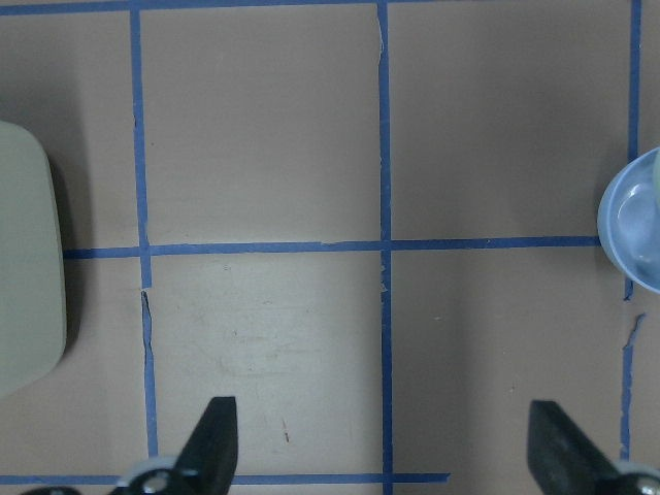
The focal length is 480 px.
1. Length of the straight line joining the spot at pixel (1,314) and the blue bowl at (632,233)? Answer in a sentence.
The 3D distance between the spot at pixel (1,314) and the blue bowl at (632,233) comes to 22.6 in.
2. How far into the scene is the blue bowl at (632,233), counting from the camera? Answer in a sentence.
The blue bowl at (632,233) is at a depth of 18.4 in.
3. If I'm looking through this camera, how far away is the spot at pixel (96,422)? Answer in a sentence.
The spot at pixel (96,422) has a depth from the camera of 19.6 in.
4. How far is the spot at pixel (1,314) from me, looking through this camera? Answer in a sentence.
Along the camera's viewing axis, the spot at pixel (1,314) is 15.5 in out.
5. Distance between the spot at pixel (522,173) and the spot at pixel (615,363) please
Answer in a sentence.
The 3D distance between the spot at pixel (522,173) and the spot at pixel (615,363) comes to 8.4 in.
